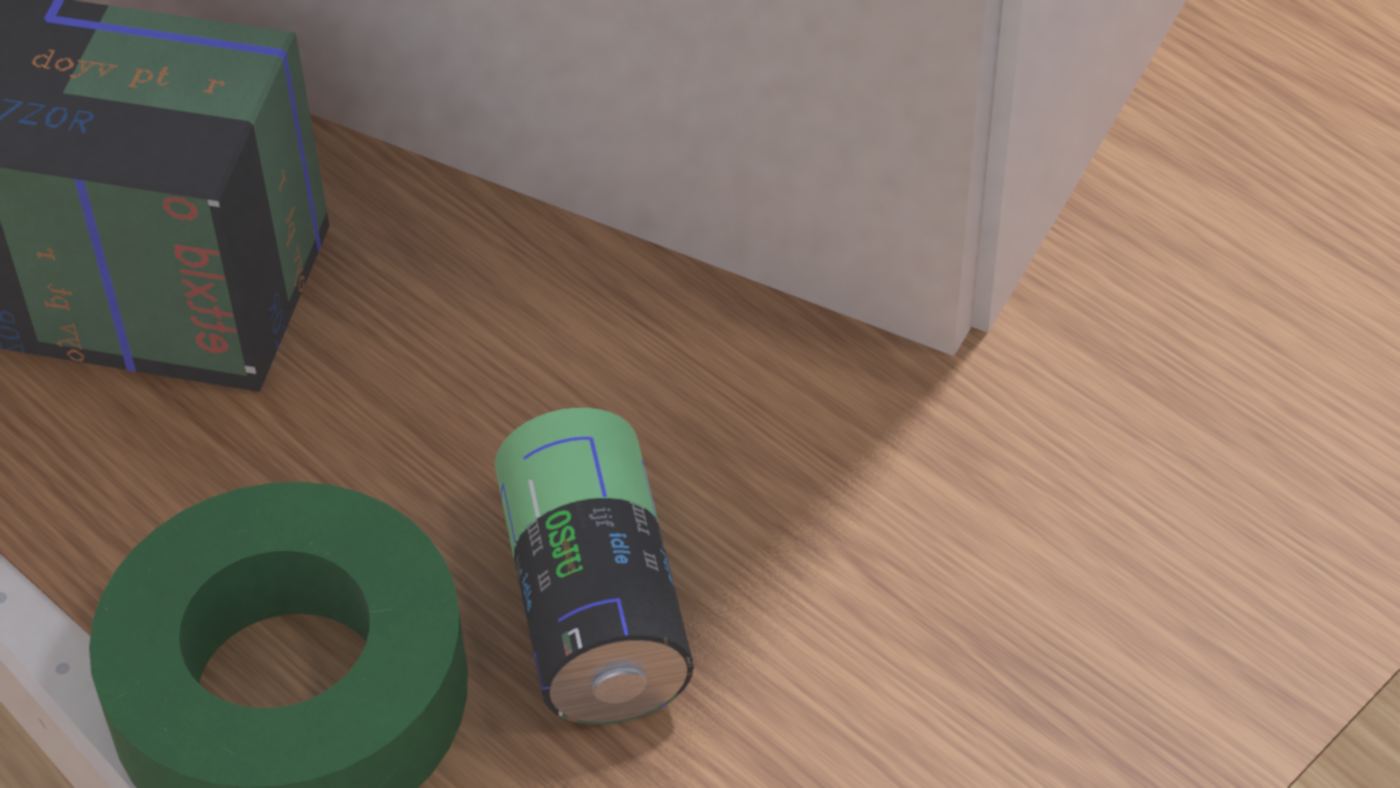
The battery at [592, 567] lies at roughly 45 cm from the camera.
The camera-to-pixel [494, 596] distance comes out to 48 cm.
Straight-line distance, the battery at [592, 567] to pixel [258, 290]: 9 cm.
